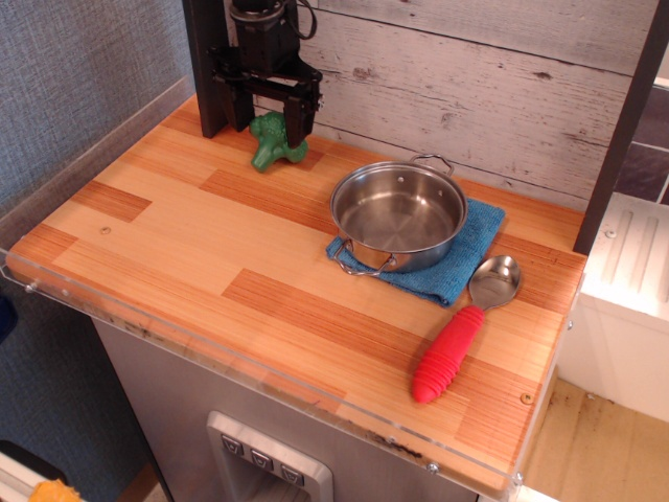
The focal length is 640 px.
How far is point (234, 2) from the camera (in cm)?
45.2
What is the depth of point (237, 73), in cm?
51.9
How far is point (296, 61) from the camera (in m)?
0.50
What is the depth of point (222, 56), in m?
0.50
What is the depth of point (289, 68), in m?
0.49
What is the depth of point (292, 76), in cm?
48.1
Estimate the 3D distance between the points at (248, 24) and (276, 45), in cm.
3.2
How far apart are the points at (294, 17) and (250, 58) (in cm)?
4.7
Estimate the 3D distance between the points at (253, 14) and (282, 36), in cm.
3.3
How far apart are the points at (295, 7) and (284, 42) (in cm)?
2.7
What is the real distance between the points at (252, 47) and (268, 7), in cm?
3.5
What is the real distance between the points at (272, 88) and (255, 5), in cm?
6.9
